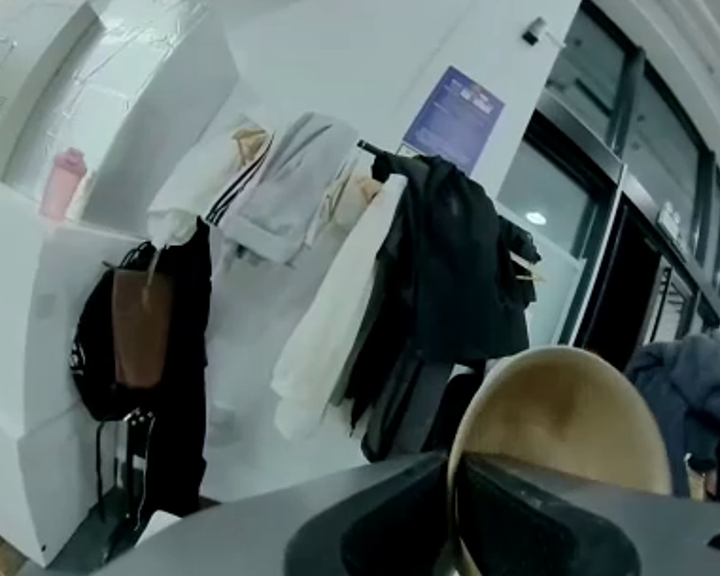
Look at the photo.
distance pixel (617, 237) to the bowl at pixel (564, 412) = 209.4 centimetres
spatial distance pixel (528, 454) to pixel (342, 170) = 77.7 centimetres
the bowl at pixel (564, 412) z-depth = 10.6 centimetres
